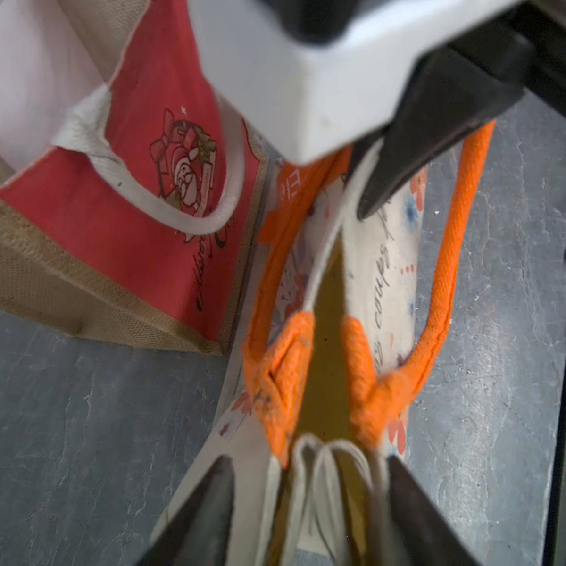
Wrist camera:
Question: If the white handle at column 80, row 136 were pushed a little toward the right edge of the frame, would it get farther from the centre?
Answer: no

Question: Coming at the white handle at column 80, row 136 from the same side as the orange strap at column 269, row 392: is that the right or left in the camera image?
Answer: right

